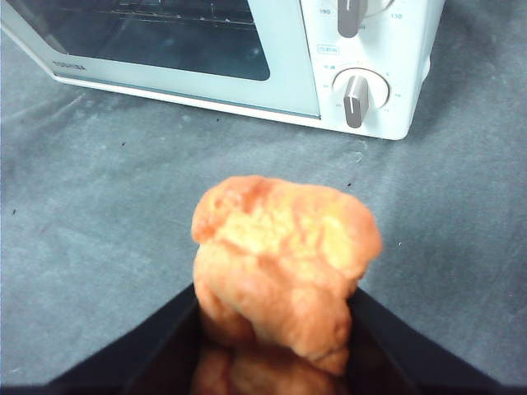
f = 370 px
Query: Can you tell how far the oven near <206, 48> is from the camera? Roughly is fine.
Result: 38 centimeters
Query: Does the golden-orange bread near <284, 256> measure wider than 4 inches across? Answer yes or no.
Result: no
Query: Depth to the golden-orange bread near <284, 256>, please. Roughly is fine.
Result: 9 centimeters
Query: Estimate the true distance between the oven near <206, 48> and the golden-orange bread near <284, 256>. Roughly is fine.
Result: 35 centimeters
